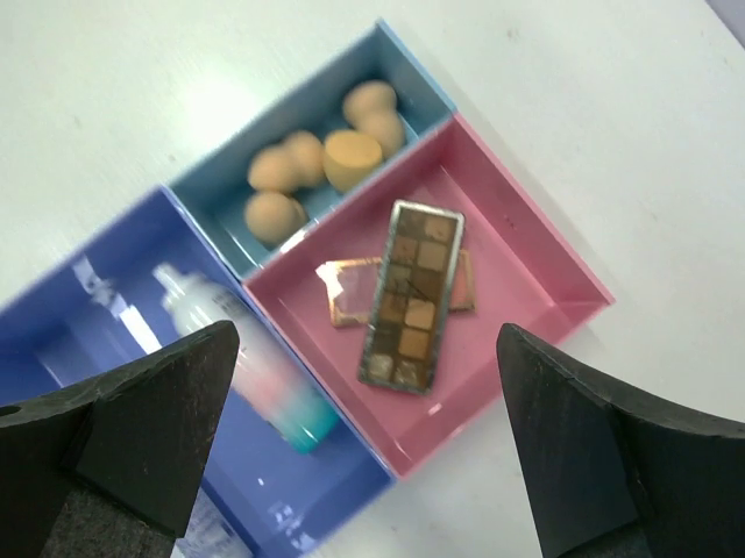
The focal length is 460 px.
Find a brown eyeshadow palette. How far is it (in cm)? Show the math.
Location: (425, 235)
Opposite edges: (393, 389), (431, 207)
Apparent span = √((431 - 393)² + (389 - 207)²) = 186 px
Real span ≈ 13.0 cm
Depth = focal length × real span / apparent span = 460 × 13.0 / 186 = 32.2 cm
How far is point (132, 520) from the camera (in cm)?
9.0
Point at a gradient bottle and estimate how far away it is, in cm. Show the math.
Location: (268, 378)
Opposite edges: (159, 265), (326, 435)
Apparent span = √((326 - 159)² + (435 - 265)²) = 238 px
Real span ≈ 15.8 cm
Depth = focal length × real span / apparent span = 460 × 15.8 / 238 = 30.5 cm
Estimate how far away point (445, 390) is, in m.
0.333
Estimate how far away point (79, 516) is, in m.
0.075
